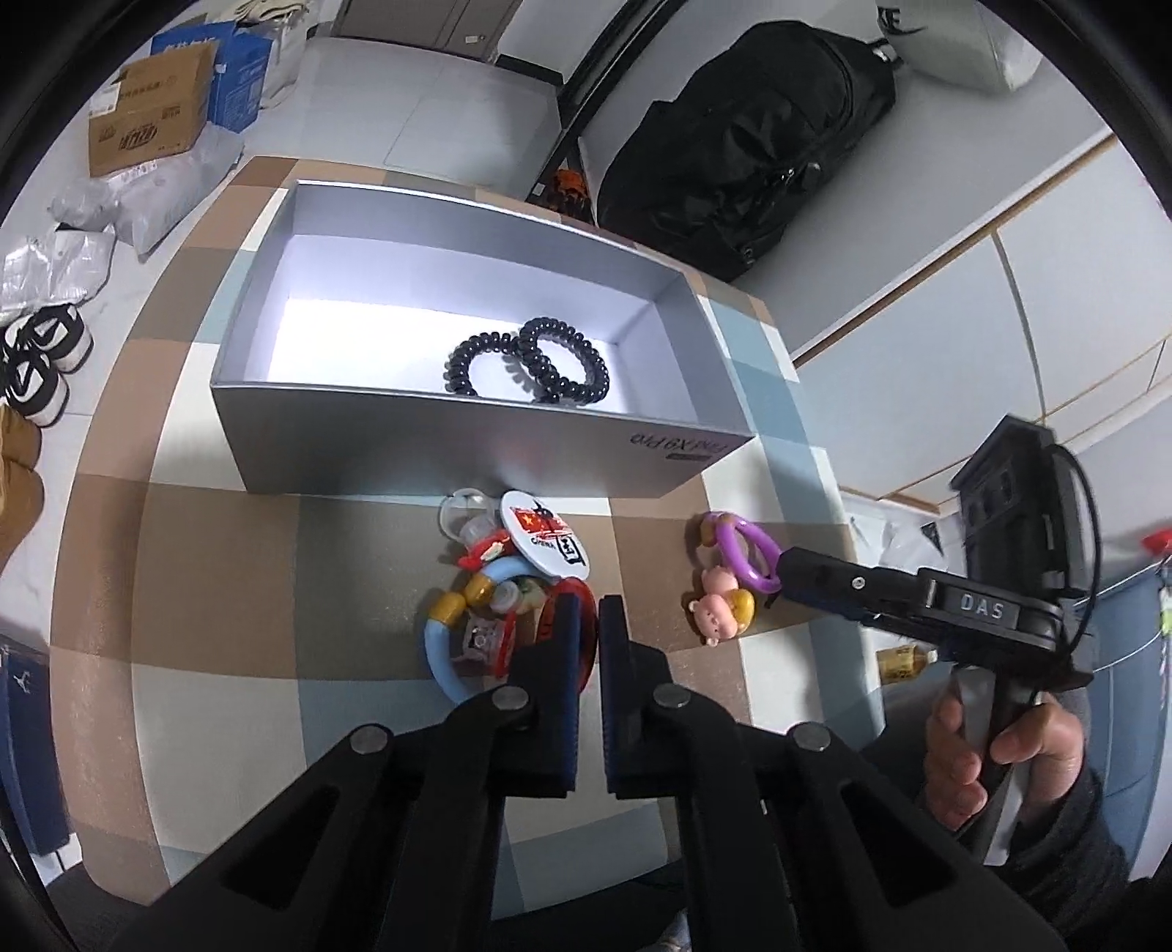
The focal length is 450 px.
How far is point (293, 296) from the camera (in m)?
0.153
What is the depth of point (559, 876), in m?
0.122
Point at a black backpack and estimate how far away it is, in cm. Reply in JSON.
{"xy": [740, 138], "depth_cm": 34.0}
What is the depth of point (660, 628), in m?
0.187
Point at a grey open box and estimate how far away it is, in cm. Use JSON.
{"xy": [477, 439], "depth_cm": 12.7}
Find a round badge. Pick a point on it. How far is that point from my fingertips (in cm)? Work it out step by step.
Where the fingertips would meet: pixel (584, 617), depth ≈ 13.1 cm
Round badge: pixel (543, 529), depth ≈ 15.8 cm
Ahead = object depth - fingertip depth = 15.8 - 13.1 = 2.7 cm
Right of the fingertips ≈ -1.4 cm
Down from the fingertips ≈ -2.4 cm
Total distance = √(ahead² + right² + down²) = √(2.7² + (-1.4)² + (-2.4)²) = 3.9 cm
